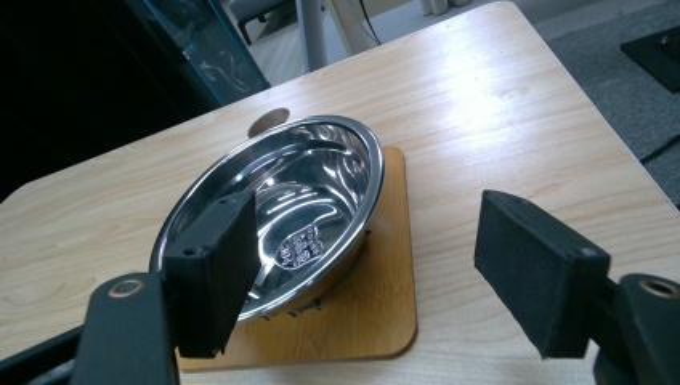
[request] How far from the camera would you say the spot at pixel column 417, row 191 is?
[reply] 0.21 meters
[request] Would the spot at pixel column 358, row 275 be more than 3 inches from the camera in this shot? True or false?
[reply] true
